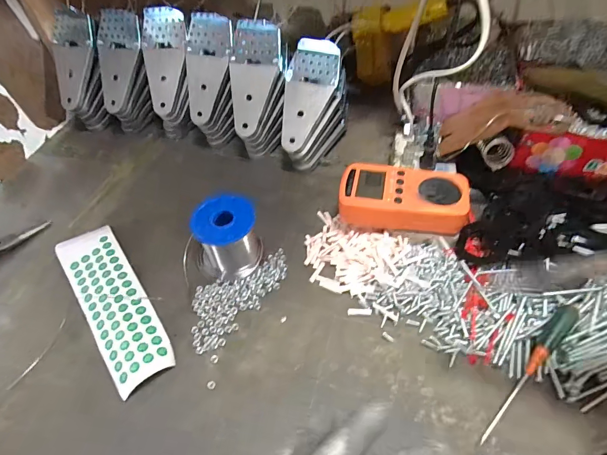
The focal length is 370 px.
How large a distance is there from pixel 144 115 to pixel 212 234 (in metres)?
0.334

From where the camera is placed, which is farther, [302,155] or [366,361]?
[302,155]

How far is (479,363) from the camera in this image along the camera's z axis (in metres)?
0.332

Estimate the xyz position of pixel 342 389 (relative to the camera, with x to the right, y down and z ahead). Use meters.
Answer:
(0.034, 0.141, 0.327)

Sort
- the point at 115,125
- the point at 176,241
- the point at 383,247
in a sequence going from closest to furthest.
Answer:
the point at 383,247
the point at 176,241
the point at 115,125

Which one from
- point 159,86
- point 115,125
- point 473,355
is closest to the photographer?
point 473,355

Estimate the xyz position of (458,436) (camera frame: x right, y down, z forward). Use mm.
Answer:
(124, 167, 298)

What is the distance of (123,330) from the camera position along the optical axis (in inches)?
14.11

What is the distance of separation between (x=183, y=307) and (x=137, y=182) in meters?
0.226

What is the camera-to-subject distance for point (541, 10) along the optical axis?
1.840 feet

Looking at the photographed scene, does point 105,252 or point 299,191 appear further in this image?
point 299,191

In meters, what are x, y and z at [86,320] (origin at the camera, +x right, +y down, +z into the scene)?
(-0.218, 0.094, 0.375)

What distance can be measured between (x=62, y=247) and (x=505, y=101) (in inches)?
21.81

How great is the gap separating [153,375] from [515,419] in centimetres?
30.9

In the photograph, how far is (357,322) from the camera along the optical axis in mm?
363

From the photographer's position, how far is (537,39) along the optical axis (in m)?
0.546

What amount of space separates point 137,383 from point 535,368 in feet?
1.122

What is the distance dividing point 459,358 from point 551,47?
47.6 cm

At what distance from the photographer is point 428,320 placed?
1.179 ft

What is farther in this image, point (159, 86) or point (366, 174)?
point (159, 86)

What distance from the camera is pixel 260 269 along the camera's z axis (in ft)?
1.342

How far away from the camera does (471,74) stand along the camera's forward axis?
0.536 meters

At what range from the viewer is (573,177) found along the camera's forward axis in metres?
0.435
